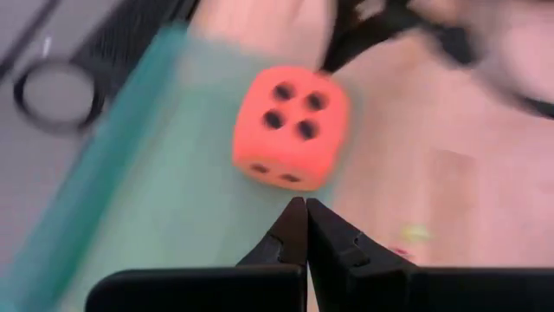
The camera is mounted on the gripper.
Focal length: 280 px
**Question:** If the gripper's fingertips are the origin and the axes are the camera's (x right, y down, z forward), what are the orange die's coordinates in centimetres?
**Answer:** (-0.2, -4.2, 9.1)

